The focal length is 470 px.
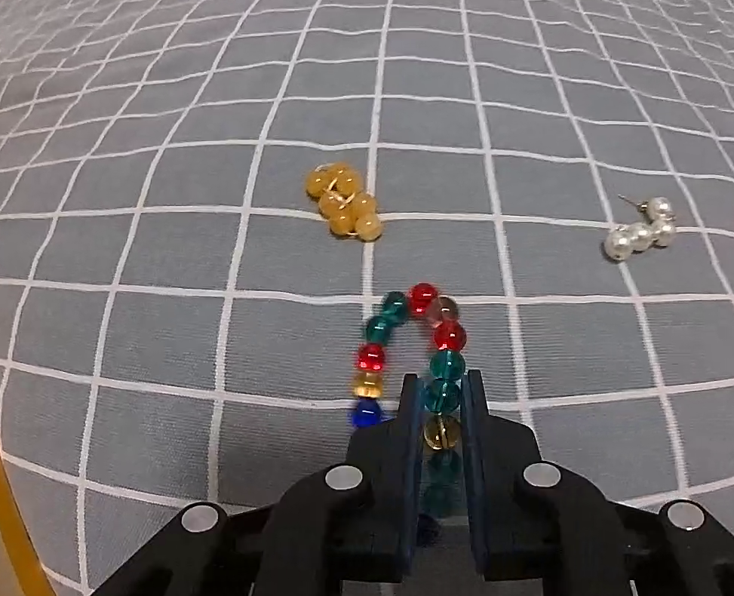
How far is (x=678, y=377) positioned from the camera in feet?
0.445

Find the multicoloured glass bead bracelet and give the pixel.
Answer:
(402, 324)

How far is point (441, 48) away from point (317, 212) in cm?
13.9

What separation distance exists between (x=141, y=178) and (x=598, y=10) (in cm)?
34.5

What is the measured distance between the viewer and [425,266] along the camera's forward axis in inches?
6.47

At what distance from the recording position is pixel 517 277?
6.30 inches

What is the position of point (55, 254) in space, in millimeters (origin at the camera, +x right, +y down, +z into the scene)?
(-139, -17, 171)

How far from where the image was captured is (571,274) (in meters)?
0.160

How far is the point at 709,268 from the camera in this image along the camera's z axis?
6.23 inches

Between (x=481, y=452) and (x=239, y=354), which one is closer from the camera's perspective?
(x=481, y=452)

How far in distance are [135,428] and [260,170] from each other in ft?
0.373

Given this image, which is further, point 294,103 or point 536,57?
point 536,57

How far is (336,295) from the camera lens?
0.525ft

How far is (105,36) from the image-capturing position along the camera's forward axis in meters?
0.281

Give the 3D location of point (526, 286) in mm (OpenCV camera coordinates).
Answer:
(57, -4, 158)

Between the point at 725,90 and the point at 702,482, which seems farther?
the point at 725,90

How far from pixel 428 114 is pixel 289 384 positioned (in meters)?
0.139

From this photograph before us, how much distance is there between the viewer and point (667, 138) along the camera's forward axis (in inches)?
7.98
